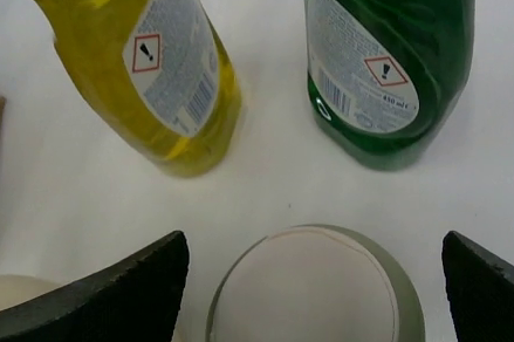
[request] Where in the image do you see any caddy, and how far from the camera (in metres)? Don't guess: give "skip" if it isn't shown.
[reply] skip
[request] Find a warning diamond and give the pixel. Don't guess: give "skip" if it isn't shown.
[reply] (146, 52)
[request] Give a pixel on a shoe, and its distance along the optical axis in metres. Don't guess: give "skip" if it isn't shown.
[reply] skip
